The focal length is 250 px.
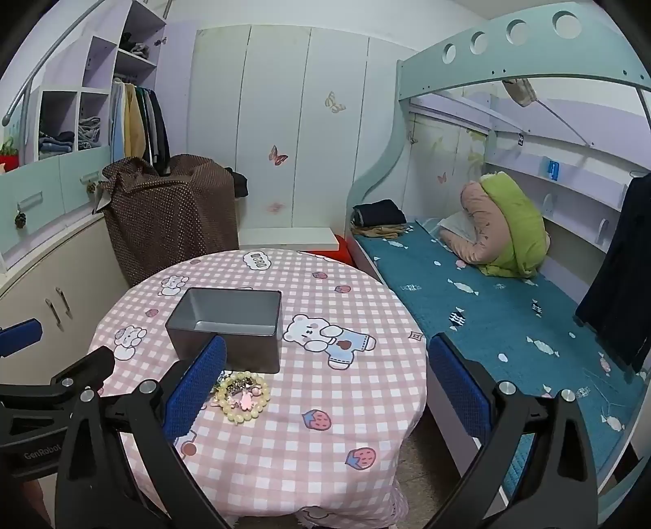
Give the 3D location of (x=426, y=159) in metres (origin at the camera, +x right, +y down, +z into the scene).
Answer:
(0.743, -0.775, 1.625)

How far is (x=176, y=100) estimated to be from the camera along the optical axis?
1.119 meters

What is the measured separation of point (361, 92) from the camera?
136.6 cm

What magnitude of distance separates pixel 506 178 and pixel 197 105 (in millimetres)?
2005

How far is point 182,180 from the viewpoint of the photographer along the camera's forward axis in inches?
32.30

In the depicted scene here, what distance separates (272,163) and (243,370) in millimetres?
1475

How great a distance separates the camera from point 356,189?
1.658 metres

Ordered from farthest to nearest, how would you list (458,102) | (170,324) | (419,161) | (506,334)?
(419,161)
(458,102)
(506,334)
(170,324)

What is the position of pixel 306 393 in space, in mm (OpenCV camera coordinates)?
(-23, 154, 274)

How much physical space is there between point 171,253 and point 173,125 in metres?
0.960

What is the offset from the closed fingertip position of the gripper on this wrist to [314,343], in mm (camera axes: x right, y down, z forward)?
(-17, 78, 223)

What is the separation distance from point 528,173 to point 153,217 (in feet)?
7.031

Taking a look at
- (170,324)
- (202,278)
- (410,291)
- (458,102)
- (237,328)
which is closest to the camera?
(170,324)

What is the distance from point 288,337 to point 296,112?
1485 mm

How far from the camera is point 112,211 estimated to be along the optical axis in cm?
77.1

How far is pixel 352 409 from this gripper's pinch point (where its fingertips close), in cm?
18.4

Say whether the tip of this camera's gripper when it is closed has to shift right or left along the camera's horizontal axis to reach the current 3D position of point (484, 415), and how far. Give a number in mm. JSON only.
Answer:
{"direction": "right", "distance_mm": 49}

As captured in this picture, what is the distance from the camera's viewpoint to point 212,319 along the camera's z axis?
36.6 centimetres

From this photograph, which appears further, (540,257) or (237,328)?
(540,257)

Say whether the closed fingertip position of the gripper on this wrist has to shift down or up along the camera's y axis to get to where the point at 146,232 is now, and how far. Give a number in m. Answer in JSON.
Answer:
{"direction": "up", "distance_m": 0.171}

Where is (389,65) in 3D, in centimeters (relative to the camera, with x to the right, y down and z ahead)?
(44.1, -136.8, 128.2)

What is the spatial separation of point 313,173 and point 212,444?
160.3 cm

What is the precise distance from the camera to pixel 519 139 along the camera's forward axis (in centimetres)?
124.0

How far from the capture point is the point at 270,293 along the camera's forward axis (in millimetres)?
350

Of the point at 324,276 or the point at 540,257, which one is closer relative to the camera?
the point at 324,276

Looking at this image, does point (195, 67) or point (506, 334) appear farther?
point (195, 67)

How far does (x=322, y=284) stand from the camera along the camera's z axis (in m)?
0.500
